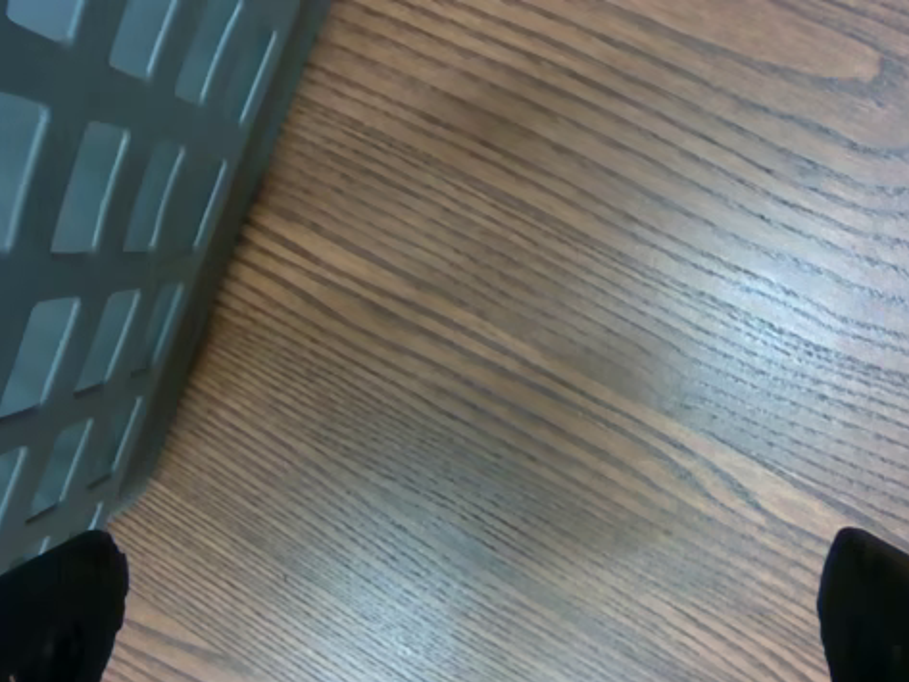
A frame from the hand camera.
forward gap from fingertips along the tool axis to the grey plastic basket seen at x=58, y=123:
4.4cm
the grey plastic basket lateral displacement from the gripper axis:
6.9cm left
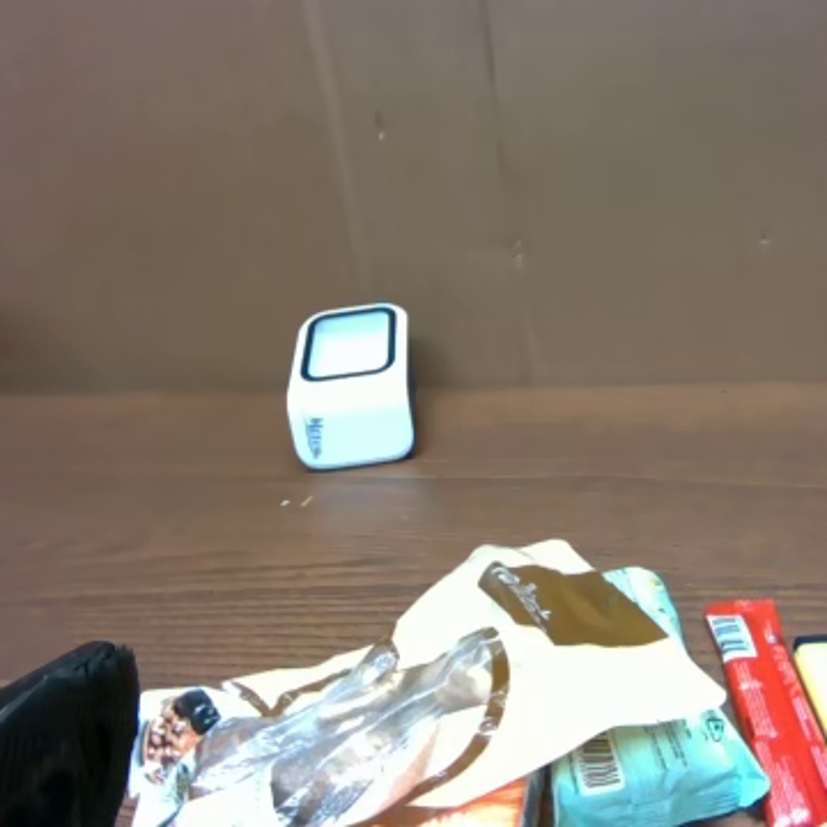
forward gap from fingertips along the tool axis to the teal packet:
11.7cm
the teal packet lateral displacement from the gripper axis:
6.0cm right
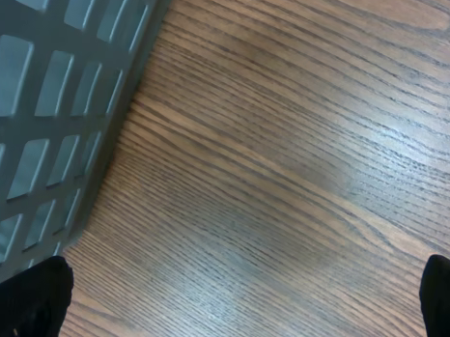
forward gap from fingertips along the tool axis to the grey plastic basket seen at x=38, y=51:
4.4cm
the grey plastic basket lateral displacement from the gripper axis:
6.9cm left
